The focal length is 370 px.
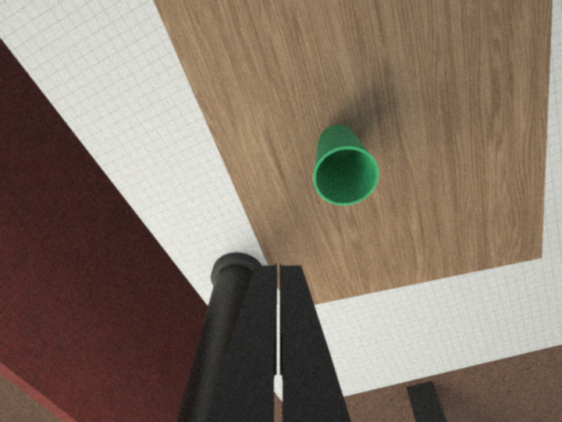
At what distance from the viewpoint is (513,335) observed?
69.7 cm

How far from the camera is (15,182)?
24.33 inches

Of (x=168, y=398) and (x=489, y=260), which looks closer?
(x=489, y=260)

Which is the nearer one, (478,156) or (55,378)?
(478,156)

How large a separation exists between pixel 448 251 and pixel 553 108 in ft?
0.80

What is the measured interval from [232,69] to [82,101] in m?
0.21

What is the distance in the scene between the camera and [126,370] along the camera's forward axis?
694mm

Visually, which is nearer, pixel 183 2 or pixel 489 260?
pixel 183 2

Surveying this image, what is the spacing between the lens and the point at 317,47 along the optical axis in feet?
1.48

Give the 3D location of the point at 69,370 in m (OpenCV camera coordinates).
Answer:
(-0.334, 0.251, 0.589)

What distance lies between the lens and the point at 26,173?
645 mm

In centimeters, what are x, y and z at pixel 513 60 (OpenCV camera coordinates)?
(28.1, -18.2, 45.1)

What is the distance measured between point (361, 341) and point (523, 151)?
1.410ft

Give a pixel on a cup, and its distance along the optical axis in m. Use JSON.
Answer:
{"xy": [343, 167], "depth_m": 0.501}

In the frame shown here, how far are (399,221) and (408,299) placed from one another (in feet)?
0.56

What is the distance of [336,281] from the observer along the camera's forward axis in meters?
0.64

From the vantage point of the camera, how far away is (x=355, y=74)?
1.527ft

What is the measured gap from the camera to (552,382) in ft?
6.34
